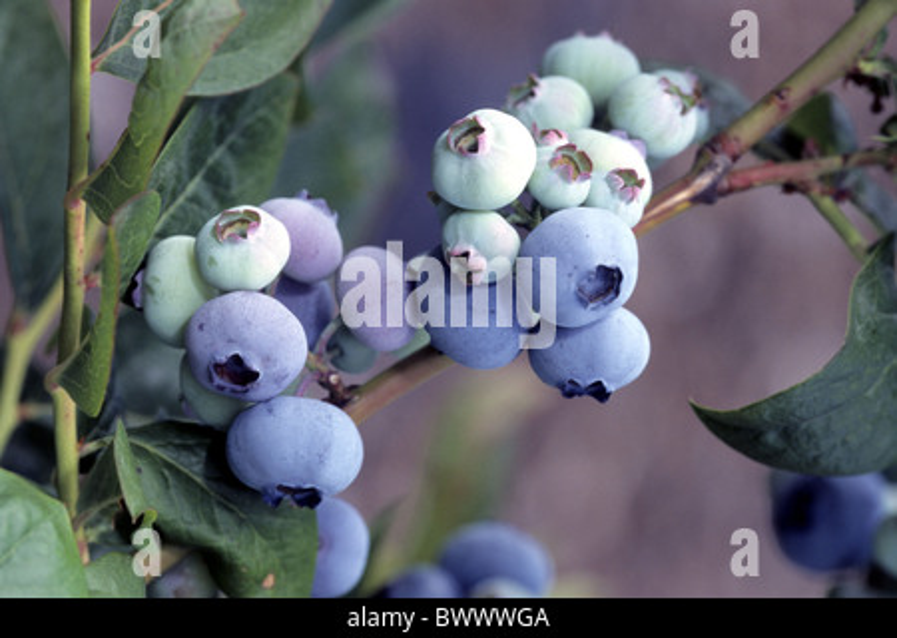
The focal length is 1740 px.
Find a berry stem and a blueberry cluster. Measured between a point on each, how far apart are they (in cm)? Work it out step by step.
Berry stem: at (395, 383), depth: about 21.6 cm
Blueberry cluster: at (553, 218), depth: about 19.7 cm
Offset in the image plane: about 2.7 cm
Depth offset = 21.6 - 19.7 = 1.9 cm
Straight-line distance = sqrt(offset in the image plane^2 + depth offset^2) = sqrt(2.7^2 + 1.9^2) = 3.3 cm
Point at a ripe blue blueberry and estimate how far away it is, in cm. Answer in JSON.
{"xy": [294, 449], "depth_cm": 19.8}
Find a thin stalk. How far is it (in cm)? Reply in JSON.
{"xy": [840, 224], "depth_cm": 24.6}
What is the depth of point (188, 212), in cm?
23.0
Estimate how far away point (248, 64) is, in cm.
22.7
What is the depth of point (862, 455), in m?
0.231
